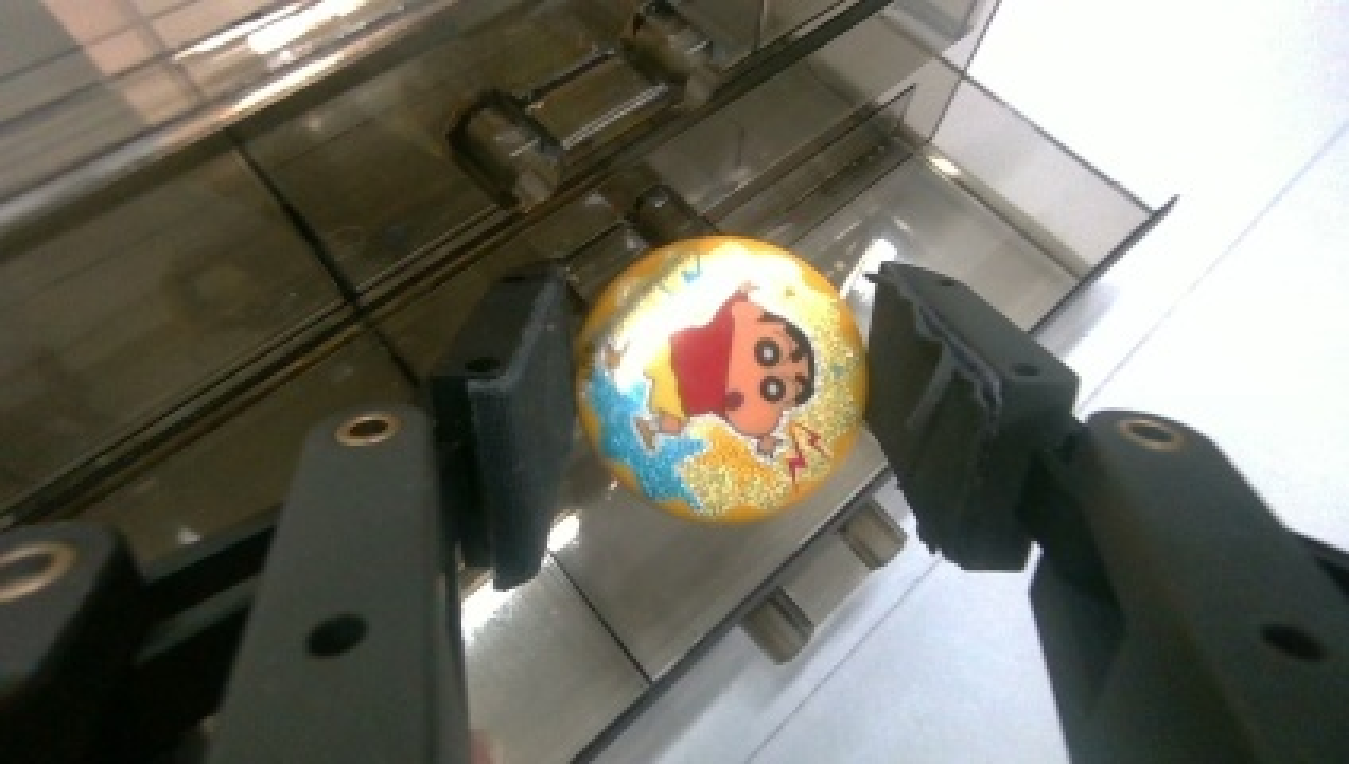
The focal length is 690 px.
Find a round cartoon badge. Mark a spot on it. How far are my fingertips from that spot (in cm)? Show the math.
Where the fingertips would meet: pixel (705, 352), depth ≈ 10.8 cm
Round cartoon badge: pixel (723, 354), depth ≈ 9.2 cm
Forward = object depth − fingertip depth = 9.2 − 10.8 = -1.6 cm
Right of the fingertips ≈ 0.2 cm
Down from the fingertips ≈ 0.1 cm
Distance = √(forward² + right² + down²) = √((-1.6)² + 0.2² + 0.1²) = 1.6 cm
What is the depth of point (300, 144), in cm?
6.9
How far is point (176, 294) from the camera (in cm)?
7.2
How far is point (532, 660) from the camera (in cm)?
13.4
